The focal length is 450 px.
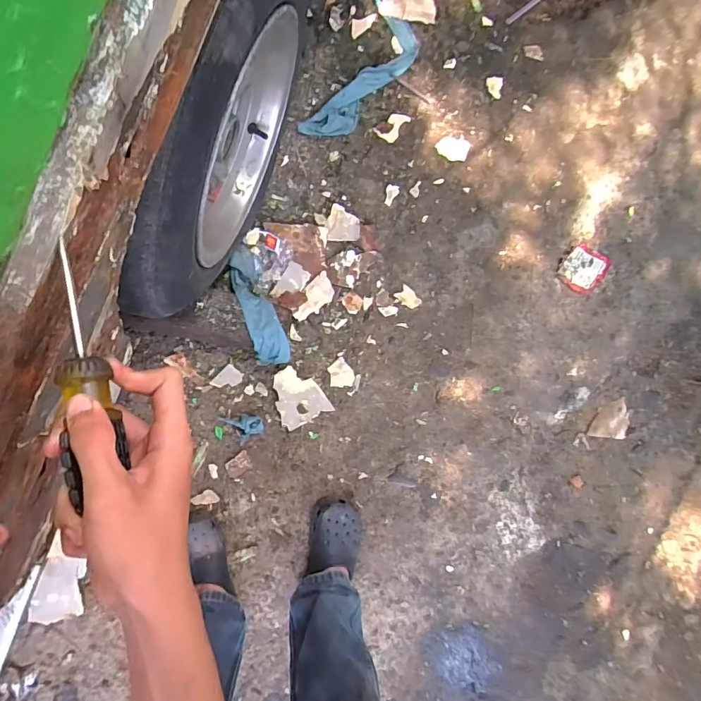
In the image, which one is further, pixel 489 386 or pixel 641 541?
pixel 641 541

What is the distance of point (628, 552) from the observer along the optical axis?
1079 millimetres

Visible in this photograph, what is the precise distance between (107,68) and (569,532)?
116.4 cm

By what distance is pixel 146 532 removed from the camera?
0.800 feet

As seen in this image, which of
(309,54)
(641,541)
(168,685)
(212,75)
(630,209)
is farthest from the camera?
(641,541)

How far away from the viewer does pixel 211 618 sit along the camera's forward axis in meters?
0.782

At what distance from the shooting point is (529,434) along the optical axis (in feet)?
3.312

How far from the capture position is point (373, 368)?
938 mm

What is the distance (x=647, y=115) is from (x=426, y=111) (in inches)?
18.51

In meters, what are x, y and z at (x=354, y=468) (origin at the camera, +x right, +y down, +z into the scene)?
(0.008, 0.245, 0.945)

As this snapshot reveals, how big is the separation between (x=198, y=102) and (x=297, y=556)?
2.729 feet

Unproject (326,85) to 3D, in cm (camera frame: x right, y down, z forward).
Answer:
(-4.6, -50.5, 86.7)

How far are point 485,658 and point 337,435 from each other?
2.007ft

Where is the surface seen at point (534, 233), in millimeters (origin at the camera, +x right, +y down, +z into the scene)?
(386, -246, 952)

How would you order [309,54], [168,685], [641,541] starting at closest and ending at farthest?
[168,685], [309,54], [641,541]

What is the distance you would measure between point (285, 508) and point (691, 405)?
0.992 meters

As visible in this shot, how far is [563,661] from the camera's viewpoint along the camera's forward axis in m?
1.029

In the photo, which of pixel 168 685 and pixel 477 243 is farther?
pixel 477 243

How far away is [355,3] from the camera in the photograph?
86.0cm

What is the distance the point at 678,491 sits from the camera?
107.9cm

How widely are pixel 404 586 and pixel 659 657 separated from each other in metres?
0.668

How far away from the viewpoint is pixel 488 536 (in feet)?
3.267

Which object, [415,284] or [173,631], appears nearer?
[173,631]
